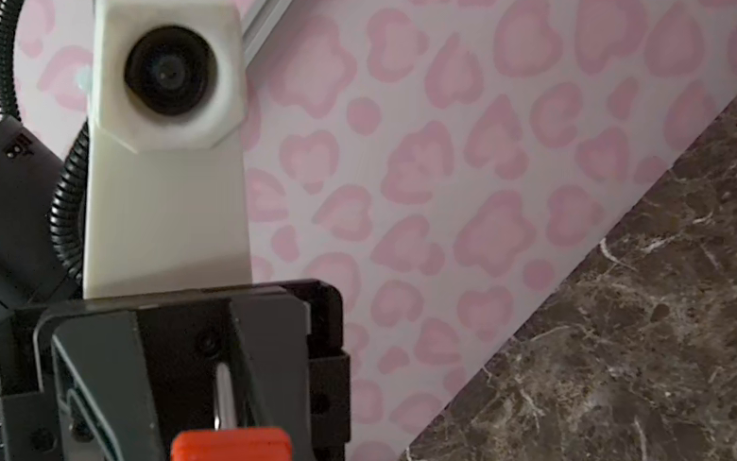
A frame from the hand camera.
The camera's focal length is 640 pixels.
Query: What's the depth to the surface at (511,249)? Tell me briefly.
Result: 75.8 centimetres.
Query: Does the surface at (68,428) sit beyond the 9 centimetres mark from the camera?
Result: Yes.
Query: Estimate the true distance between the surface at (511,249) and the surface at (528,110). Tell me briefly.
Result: Just about 13.9 centimetres.
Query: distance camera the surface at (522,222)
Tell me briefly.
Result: Roughly 75.4 centimetres.
